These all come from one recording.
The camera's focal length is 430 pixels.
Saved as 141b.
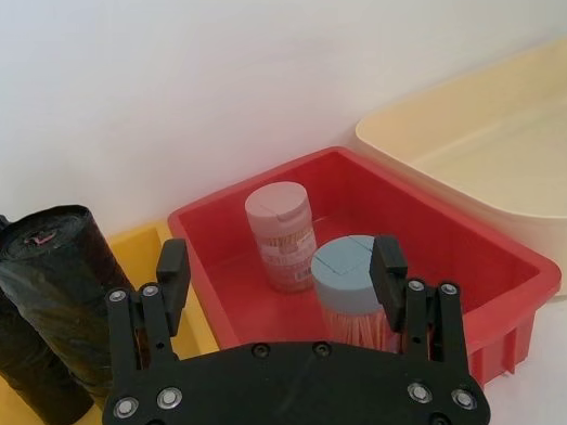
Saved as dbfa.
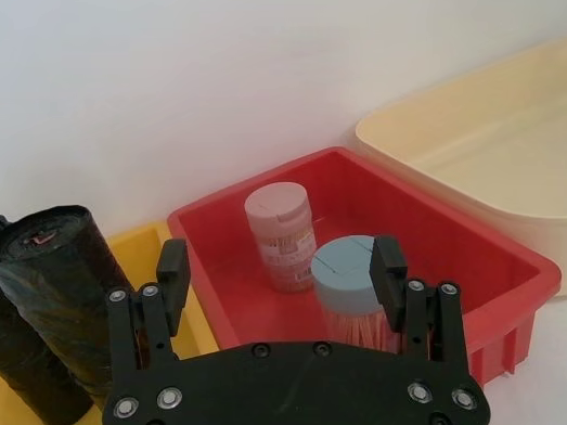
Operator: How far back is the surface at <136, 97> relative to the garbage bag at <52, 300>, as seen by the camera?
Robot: 16.3 cm.
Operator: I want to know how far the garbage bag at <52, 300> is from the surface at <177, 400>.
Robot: 10.7 cm.
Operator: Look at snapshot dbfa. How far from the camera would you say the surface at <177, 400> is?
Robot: 10.6 cm.
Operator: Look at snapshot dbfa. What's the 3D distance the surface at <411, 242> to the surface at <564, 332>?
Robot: 12.0 cm.
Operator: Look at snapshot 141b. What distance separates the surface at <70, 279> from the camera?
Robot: 18.1 cm.
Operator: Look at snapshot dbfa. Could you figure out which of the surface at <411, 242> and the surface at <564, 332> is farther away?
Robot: The surface at <411, 242>.
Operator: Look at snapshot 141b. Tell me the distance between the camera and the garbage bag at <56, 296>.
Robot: 18.2 cm.
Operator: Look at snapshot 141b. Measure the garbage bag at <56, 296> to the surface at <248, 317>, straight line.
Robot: 19.3 cm.
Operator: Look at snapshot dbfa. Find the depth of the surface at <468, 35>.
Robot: 50.0 cm.
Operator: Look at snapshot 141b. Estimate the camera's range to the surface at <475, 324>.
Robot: 22.9 cm.
